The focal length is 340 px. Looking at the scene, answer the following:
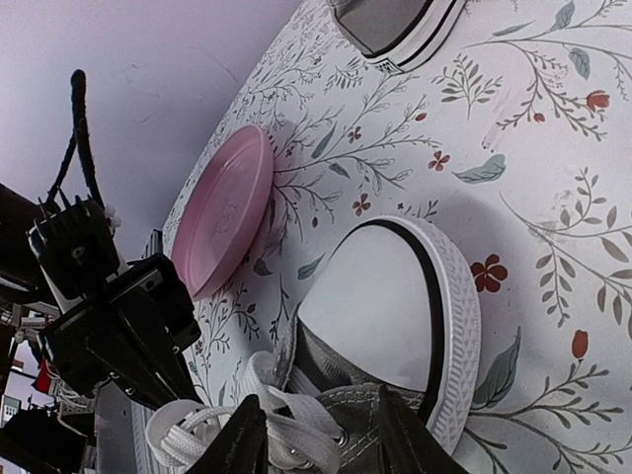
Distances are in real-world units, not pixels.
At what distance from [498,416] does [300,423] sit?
0.233 ft

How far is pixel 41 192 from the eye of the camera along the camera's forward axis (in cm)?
55.1

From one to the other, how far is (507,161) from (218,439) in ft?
0.497

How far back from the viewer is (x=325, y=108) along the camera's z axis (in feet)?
0.927

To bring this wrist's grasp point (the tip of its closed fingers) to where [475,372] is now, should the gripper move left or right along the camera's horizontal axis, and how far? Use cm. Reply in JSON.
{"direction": "right", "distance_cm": 5.2}

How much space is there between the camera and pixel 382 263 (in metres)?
0.115

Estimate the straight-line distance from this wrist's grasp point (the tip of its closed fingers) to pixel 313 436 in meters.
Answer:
0.012

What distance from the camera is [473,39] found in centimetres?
17.2

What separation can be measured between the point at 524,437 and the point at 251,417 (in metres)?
0.092

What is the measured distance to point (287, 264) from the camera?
0.236 meters

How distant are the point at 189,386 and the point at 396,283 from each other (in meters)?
0.115

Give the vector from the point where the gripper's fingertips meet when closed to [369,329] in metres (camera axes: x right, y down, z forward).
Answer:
(0.016, -0.021, 0.015)

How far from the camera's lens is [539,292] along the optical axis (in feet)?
0.342

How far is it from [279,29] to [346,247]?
629 mm

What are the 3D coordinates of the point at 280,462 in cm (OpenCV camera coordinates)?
(-1.2, 7.5, 9.4)

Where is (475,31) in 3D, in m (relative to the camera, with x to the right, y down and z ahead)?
(0.102, -0.132, 0.174)

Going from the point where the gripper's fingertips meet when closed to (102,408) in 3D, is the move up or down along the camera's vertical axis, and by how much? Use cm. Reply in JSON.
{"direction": "down", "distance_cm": 35.6}

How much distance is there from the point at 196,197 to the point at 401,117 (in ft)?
0.954

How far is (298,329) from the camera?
132mm

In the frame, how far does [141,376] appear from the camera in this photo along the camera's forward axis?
143 millimetres

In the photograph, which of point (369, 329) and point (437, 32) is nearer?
point (369, 329)

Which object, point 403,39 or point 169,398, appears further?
point 403,39

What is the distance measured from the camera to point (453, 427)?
0.094 metres

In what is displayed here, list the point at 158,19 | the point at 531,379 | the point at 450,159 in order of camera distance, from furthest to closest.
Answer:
1. the point at 158,19
2. the point at 450,159
3. the point at 531,379

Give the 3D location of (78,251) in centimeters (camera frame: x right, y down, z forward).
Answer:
(-10.3, 0.7, 12.0)

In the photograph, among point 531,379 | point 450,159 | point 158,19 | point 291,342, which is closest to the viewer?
point 531,379

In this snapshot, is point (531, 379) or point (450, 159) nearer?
point (531, 379)
